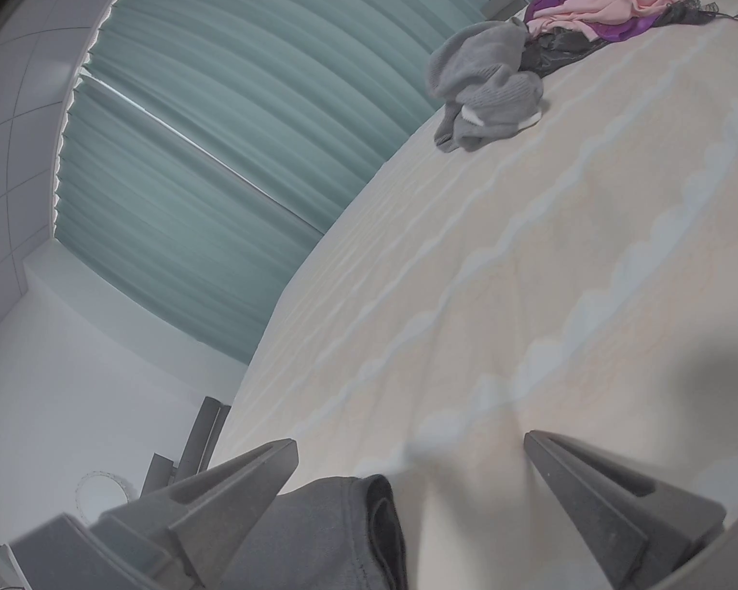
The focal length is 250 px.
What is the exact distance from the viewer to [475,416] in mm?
90

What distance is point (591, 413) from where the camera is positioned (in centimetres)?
5.4

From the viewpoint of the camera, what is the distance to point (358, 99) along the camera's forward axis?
117.1 centimetres

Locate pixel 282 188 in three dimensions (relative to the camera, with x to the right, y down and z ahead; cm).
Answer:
(-53.1, -64.6, 145.9)

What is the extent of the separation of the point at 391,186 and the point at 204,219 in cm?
157.7

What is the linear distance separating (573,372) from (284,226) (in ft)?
5.643

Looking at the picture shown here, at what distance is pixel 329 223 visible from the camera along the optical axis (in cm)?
158.6

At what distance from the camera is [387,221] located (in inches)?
15.07

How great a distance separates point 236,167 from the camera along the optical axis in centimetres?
137.1

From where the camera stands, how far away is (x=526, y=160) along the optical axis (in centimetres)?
16.2

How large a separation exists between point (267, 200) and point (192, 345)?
158.6 cm

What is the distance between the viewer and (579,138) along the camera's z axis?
0.122m

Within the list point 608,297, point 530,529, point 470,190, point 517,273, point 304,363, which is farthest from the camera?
point 304,363

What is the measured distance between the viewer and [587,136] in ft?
0.381

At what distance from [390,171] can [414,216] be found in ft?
1.678

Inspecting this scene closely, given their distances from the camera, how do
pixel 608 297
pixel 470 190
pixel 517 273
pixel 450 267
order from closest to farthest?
pixel 608 297, pixel 517 273, pixel 450 267, pixel 470 190

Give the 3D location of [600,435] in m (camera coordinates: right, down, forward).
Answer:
(0.068, 0.041, 0.048)

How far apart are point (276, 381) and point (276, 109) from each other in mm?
1455

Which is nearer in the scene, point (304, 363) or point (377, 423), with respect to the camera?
point (377, 423)

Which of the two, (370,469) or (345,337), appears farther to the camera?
(345,337)

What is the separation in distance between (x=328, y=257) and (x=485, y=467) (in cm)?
63.1

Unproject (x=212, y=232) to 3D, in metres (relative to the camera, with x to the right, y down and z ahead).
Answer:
(-1.094, -0.447, 1.609)

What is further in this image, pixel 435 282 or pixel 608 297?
pixel 435 282
